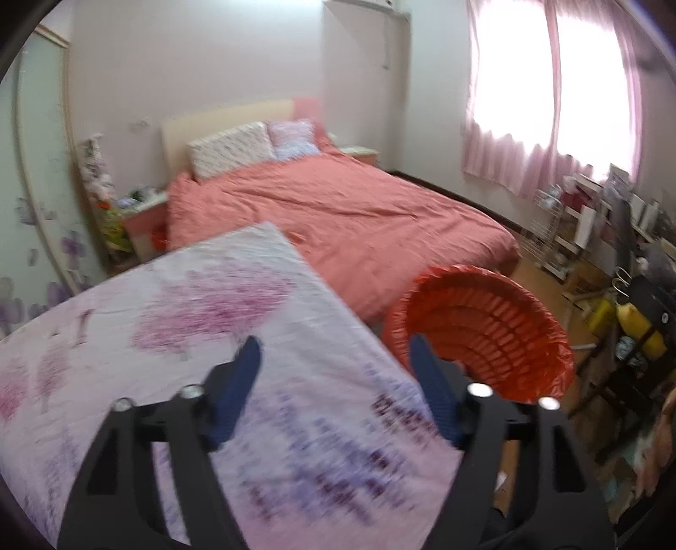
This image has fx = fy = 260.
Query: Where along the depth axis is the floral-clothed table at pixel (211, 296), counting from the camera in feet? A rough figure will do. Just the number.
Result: 1
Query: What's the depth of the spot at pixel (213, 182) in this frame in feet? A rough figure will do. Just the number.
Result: 5
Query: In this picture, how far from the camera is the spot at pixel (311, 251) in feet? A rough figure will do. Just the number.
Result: 3
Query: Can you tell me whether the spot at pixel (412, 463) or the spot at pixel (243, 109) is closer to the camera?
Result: spot at pixel (412, 463)
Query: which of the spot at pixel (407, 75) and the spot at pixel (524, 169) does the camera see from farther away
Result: spot at pixel (407, 75)
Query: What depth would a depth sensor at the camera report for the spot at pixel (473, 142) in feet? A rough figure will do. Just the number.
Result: 7
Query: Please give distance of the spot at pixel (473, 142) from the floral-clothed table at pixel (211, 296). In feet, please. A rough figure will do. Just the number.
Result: 9
